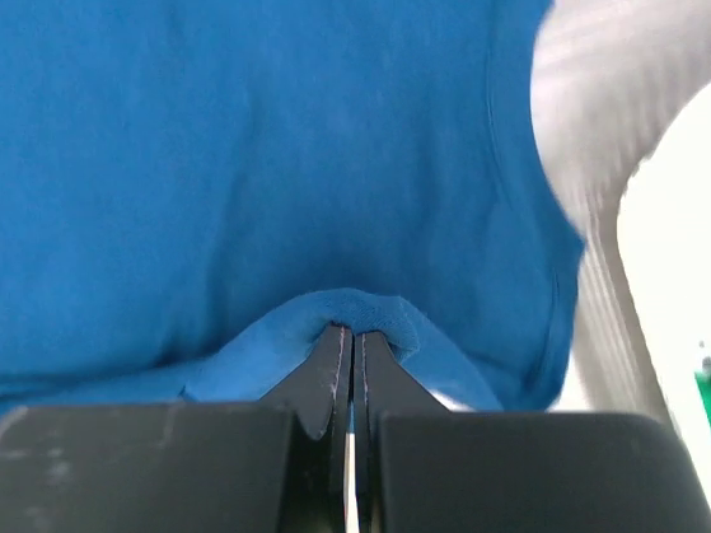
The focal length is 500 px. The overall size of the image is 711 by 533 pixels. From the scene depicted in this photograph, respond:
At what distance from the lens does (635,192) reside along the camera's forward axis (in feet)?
0.915

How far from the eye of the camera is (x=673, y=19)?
0.875ft

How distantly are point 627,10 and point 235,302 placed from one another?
0.916ft

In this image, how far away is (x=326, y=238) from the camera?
298 millimetres

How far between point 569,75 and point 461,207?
3.71 inches

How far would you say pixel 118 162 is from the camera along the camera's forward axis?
308 mm

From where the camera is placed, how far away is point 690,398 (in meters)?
0.266

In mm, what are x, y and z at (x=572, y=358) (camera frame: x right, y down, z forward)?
(132, 56, 299)

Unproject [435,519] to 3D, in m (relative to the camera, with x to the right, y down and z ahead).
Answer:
(0.005, 0.015, 0.030)

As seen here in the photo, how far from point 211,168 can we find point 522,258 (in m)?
0.192

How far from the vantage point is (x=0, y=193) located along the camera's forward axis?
31.8cm

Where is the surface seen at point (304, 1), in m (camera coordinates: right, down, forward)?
(-0.029, -0.150, 0.283)

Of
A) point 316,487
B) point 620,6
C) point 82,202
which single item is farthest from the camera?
point 82,202

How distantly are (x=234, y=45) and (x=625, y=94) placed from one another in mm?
224

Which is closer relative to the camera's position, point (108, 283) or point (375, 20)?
point (375, 20)

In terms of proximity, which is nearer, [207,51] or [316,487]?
[316,487]

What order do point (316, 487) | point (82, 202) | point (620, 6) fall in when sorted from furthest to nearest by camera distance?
point (82, 202), point (620, 6), point (316, 487)

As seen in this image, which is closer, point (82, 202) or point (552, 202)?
point (552, 202)

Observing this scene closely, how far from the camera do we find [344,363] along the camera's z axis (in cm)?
10.7

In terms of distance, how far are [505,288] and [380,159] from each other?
0.105 metres

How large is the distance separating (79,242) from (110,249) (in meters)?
0.021

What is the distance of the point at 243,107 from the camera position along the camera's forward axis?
0.965ft

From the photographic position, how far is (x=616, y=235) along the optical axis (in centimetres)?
28.6
